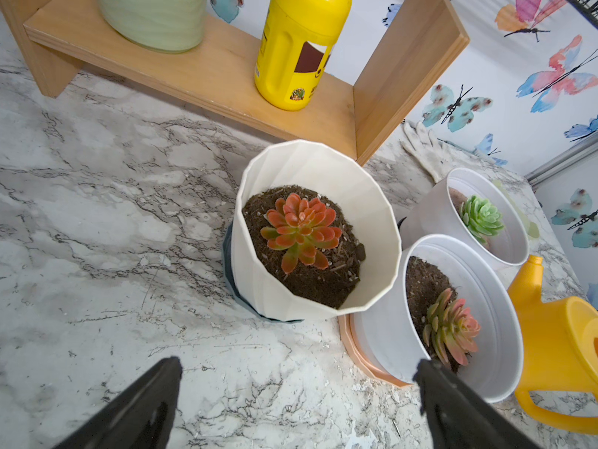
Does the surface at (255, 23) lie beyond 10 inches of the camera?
Yep
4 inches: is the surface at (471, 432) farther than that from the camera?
Nope
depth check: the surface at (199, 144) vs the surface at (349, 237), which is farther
The surface at (199, 144)
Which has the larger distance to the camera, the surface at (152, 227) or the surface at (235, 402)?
The surface at (152, 227)
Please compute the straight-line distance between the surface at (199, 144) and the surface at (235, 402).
10.9 inches
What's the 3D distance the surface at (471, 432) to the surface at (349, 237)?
7.7 inches
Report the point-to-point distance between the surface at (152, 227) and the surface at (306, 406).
9.0 inches
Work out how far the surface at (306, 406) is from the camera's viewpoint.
9.6 inches
